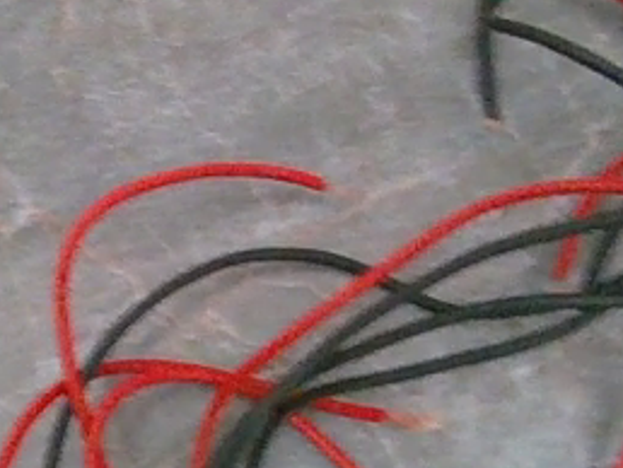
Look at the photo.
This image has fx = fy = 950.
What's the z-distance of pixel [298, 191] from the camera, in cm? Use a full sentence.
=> The depth of pixel [298, 191] is 23.4 cm.
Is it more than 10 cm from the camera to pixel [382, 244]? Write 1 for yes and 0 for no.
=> 1
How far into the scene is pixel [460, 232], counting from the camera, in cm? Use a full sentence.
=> In this image, the depth of pixel [460, 232] is roughly 23.4 cm.
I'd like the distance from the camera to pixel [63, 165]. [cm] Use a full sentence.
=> Pixel [63, 165] has a depth from the camera of 23.3 cm.
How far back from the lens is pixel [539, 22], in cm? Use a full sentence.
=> The depth of pixel [539, 22] is 24.5 cm.
